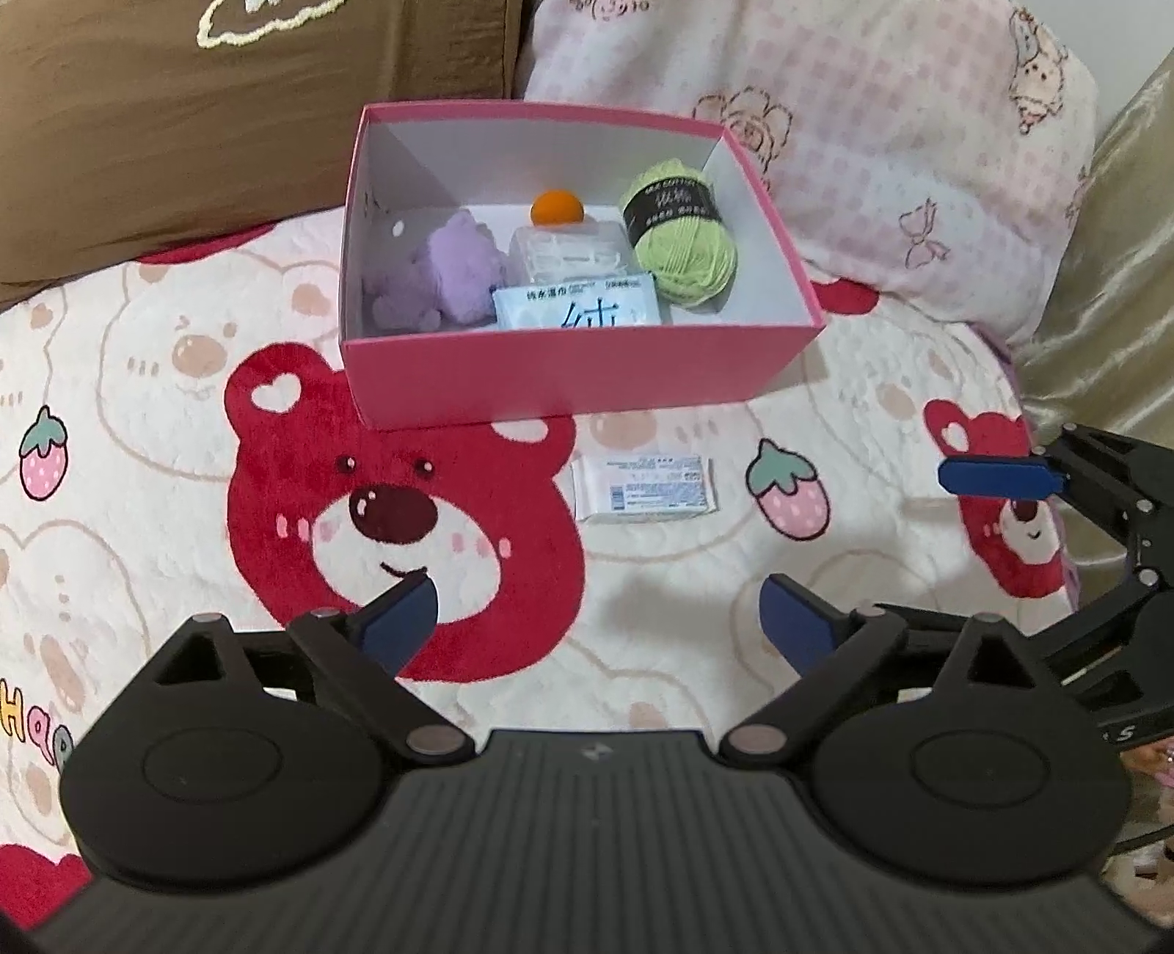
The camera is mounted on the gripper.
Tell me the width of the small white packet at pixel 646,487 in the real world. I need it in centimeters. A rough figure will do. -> It measures about 4 cm.
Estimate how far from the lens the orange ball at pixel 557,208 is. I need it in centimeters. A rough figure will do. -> Roughly 39 cm from the viewpoint.
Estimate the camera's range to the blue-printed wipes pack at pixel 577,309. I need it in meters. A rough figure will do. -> I'd estimate 0.36 m.
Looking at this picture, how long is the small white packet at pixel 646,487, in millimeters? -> Approximately 90 mm.
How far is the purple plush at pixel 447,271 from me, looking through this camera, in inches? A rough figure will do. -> The camera is 14 in from the purple plush at pixel 447,271.
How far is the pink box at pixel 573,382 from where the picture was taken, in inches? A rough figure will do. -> 13 in.
